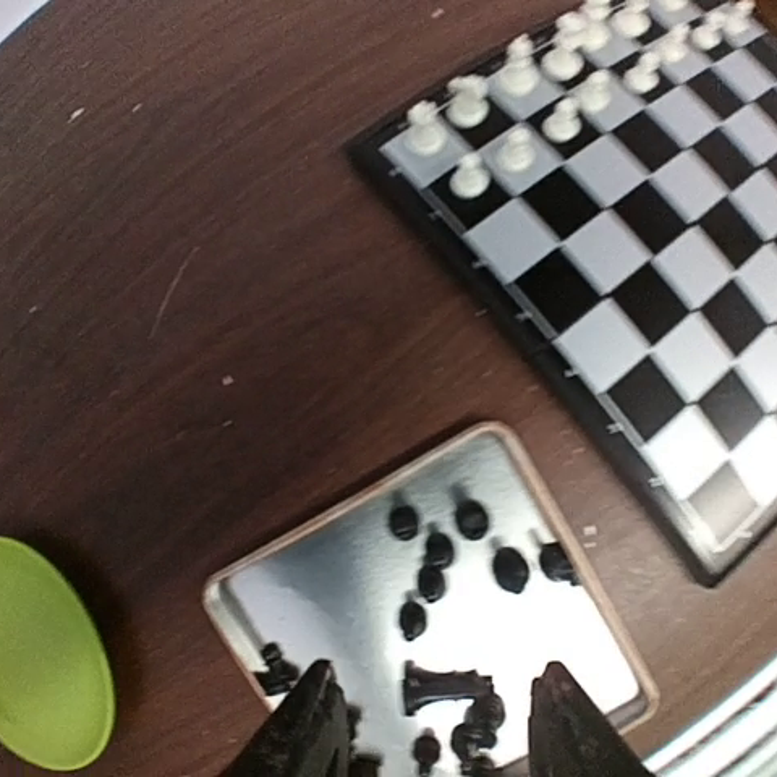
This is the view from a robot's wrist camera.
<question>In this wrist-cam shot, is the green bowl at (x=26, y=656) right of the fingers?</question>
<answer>No.</answer>
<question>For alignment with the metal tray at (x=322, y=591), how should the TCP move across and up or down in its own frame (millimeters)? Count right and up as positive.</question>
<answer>-55, -100</answer>
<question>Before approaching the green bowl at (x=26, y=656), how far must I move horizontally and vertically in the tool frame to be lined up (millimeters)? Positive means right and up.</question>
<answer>-254, -159</answer>
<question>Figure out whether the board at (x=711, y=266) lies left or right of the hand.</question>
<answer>right</answer>
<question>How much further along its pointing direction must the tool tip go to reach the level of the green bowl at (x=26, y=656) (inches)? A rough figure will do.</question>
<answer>4</answer>
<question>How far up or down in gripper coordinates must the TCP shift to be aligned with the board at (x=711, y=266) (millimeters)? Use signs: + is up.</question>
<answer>50</answer>
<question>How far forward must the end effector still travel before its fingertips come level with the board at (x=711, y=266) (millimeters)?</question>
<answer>183</answer>
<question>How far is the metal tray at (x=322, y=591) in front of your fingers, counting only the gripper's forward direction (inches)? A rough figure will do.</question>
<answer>5</answer>
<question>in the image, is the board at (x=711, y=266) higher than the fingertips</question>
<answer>Yes.</answer>
